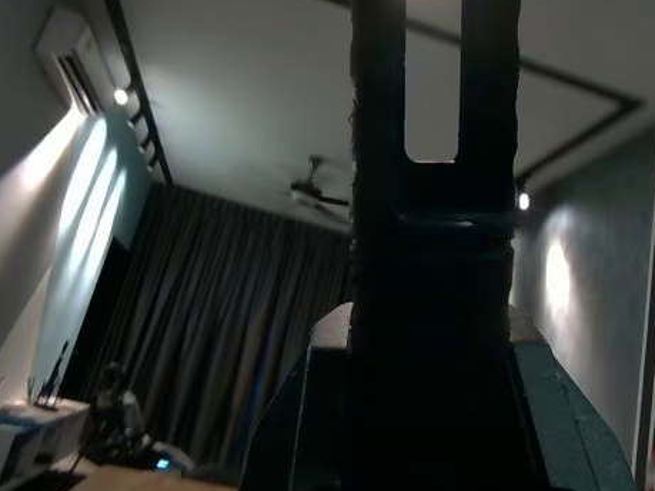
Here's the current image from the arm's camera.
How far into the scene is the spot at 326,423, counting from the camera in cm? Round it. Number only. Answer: 7
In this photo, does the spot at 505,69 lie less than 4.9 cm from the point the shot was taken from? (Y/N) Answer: N.
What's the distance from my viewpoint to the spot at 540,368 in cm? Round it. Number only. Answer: 7
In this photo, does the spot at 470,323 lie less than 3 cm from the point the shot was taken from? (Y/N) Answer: N.
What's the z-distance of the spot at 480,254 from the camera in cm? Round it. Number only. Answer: 7
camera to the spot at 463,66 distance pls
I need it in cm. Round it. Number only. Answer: 7
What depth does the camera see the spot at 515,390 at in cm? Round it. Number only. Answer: 7
